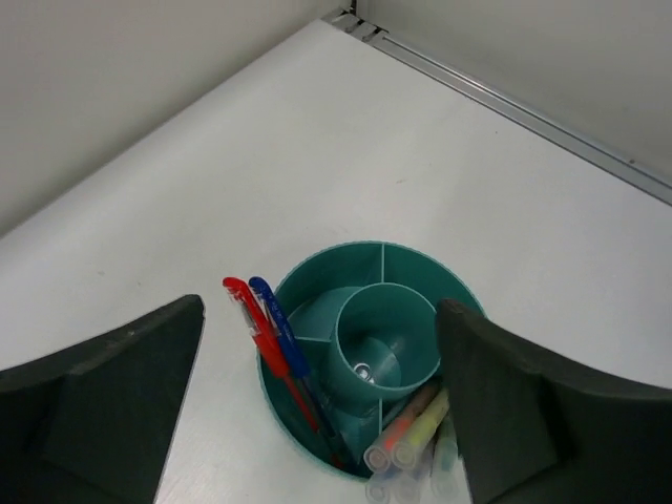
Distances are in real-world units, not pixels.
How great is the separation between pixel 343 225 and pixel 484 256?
0.141m

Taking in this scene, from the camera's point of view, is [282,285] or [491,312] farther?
[491,312]

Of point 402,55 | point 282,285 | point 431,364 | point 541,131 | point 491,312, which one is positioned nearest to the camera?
point 431,364

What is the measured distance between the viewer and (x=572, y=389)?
2.70 inches

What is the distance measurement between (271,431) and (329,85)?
390 millimetres

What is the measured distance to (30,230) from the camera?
14.09 inches

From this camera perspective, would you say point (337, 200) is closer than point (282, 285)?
No

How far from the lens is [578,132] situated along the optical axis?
0.538 meters

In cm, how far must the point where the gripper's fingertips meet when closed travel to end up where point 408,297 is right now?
10.7

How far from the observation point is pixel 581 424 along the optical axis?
63 millimetres

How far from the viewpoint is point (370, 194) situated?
421 mm

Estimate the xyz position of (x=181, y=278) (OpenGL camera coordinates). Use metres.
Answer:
(-0.130, -0.018, -0.353)

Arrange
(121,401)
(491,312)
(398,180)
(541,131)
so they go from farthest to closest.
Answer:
(541,131)
(398,180)
(491,312)
(121,401)

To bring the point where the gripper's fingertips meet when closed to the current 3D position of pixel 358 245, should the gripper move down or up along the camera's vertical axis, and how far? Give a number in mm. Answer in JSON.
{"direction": "up", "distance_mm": 26}

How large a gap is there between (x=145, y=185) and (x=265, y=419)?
24.7cm

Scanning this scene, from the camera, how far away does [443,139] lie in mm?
473

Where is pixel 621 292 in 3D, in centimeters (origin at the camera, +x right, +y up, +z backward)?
(28.3, -3.3, -39.7)

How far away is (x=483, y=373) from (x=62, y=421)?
0.093 metres

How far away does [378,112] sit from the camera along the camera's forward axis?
481 mm

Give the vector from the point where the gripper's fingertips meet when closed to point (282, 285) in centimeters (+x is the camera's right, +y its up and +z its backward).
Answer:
(-2.5, 0.0, -10.8)

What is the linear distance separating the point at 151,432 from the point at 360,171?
1.184 ft

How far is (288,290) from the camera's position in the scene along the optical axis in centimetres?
27.1

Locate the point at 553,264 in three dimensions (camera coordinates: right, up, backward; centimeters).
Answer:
(22.0, -0.6, -40.4)

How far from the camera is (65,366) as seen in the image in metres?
0.082

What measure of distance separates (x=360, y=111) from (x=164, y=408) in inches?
16.82

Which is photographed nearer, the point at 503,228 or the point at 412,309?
the point at 412,309

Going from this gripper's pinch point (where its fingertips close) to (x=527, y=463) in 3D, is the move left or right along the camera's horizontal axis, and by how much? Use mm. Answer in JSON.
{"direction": "right", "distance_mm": 44}
